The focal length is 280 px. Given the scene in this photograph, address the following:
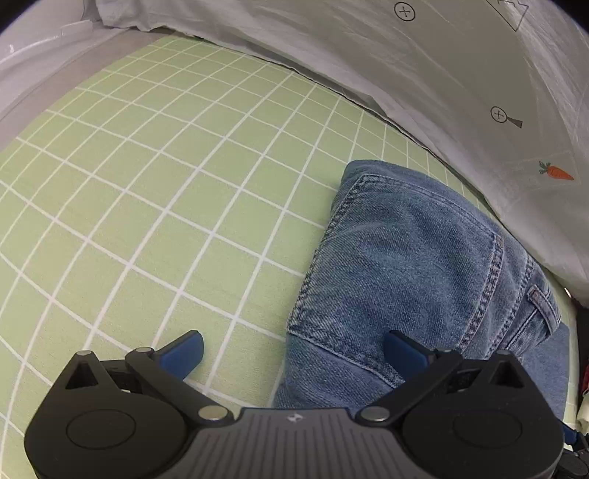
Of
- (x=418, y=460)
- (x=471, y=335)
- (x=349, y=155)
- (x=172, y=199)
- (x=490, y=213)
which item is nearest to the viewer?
(x=418, y=460)

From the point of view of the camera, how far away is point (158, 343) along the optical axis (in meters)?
0.139

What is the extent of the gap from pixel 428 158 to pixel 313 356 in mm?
351

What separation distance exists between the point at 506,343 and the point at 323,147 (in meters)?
0.251

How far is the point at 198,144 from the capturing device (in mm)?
207

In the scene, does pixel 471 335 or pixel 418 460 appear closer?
pixel 418 460

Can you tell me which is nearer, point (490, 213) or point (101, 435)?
point (101, 435)

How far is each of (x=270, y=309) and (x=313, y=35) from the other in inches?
14.60

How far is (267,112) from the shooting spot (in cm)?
25.7

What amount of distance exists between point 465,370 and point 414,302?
7.0cm

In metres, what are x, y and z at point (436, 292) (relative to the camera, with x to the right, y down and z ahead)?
(0.088, 0.015, 0.150)

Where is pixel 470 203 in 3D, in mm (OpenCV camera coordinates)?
(142, -51, 180)

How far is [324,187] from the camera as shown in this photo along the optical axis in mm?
234

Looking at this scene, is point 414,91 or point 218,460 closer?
point 218,460

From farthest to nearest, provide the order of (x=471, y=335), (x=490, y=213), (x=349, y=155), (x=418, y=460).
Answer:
1. (x=490, y=213)
2. (x=349, y=155)
3. (x=471, y=335)
4. (x=418, y=460)

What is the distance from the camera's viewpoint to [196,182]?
0.626 ft

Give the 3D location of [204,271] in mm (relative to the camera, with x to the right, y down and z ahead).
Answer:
(-55, 2, 166)

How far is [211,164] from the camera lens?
0.203 meters

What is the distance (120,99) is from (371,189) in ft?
0.854

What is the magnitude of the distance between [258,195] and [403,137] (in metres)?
0.269

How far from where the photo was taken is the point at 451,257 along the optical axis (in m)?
0.156

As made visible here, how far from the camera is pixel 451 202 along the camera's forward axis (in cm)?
16.8

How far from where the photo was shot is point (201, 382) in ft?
0.457
